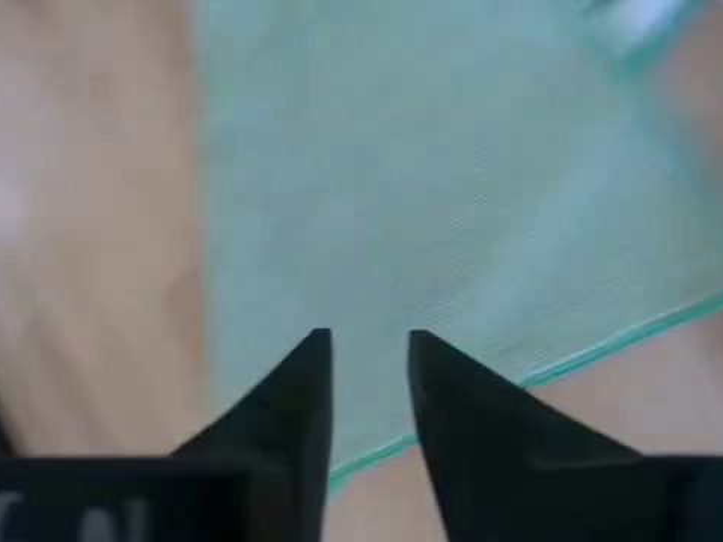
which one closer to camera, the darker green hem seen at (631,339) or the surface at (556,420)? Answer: surface at (556,420)
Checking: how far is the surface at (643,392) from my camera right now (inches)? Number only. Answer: 8.7
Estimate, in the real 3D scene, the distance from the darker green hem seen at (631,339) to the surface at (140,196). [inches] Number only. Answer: 10.7
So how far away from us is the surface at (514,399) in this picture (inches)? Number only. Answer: 3.0
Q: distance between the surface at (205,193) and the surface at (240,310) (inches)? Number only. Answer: 2.8
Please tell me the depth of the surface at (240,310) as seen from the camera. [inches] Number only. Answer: 10.9
